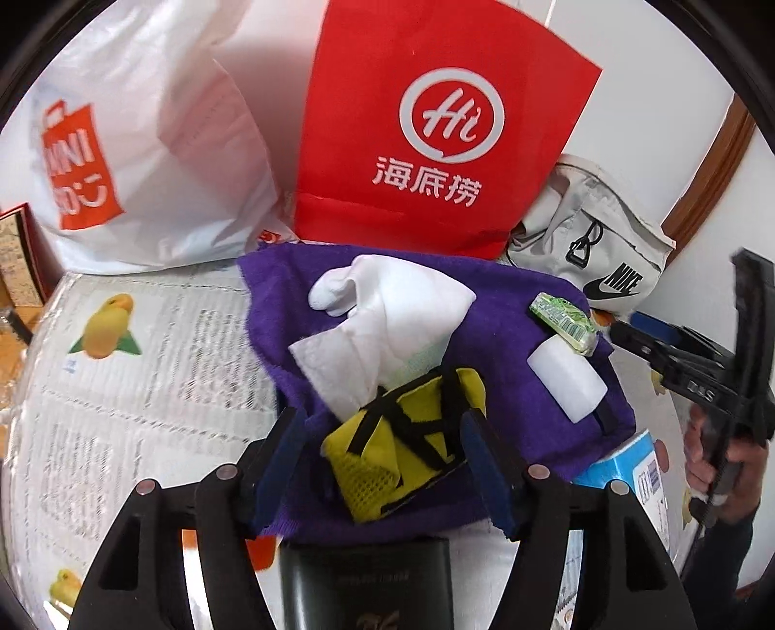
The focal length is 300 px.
How much is the width of the white cloth at (405, 309)? A rough figure will do.
~8 cm
dist the purple towel at (496, 338) to the red paper bag at (442, 114)? A rough figure will do.
~20 cm
Could you estimate how far the dark green book at (375, 587) is from the camera? A rough figure will do.
~9 cm
